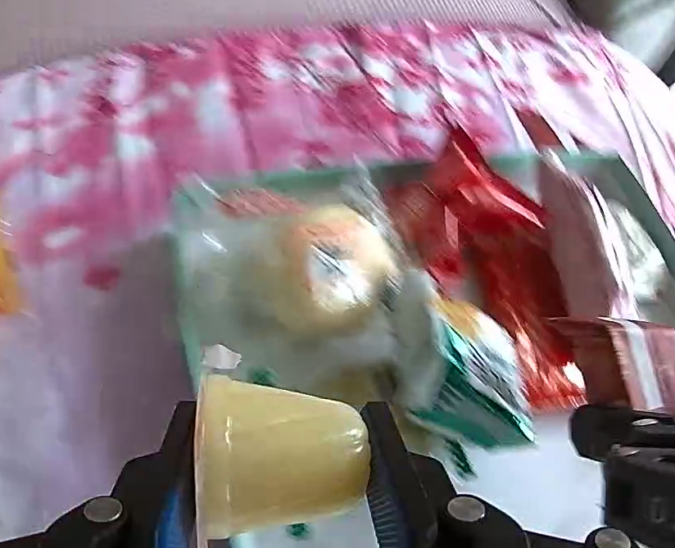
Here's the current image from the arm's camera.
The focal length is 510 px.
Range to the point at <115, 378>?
Roughly 19.5 centimeters
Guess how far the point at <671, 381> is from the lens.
Roughly 15.0 centimeters
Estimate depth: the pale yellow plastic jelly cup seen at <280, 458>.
Roughly 9.4 centimeters
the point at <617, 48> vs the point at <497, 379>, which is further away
The point at <617, 48>
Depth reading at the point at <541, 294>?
Roughly 24.1 centimeters
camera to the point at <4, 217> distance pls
Roughly 22.4 centimeters
